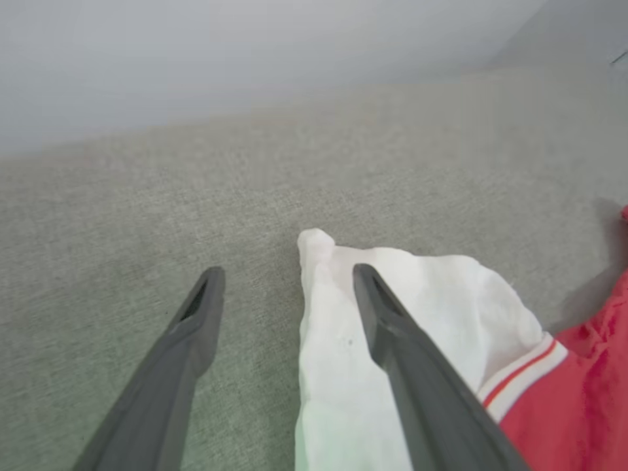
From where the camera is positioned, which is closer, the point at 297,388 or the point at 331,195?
the point at 297,388

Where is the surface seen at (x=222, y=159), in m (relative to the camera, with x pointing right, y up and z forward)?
(-0.061, 0.051, 0.209)

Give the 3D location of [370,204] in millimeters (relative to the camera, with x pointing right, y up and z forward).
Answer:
(38, 22, 224)

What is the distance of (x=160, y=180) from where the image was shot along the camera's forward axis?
0.192 m

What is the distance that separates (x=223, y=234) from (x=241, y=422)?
3.87 inches

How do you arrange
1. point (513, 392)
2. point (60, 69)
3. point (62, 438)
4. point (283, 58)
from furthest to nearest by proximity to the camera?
point (283, 58), point (60, 69), point (513, 392), point (62, 438)

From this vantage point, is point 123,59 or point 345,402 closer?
point 345,402

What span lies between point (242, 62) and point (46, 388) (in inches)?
11.77

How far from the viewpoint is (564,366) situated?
200mm

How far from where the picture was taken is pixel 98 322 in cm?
15.2

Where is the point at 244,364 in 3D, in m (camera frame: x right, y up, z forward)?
(-0.035, -0.065, 0.162)

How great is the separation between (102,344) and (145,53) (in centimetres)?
23.8

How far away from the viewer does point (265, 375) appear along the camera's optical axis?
0.163m

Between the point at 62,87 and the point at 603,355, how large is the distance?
453 millimetres

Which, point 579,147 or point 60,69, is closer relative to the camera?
point 60,69

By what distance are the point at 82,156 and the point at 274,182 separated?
12.0cm

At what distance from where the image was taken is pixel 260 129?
227mm

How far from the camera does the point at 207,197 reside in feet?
0.640

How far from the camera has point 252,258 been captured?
0.609ft

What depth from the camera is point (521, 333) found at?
0.189 meters

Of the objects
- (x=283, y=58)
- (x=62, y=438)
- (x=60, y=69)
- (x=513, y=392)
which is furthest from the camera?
(x=283, y=58)

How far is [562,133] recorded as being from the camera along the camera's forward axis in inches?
13.13

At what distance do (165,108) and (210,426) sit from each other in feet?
0.974
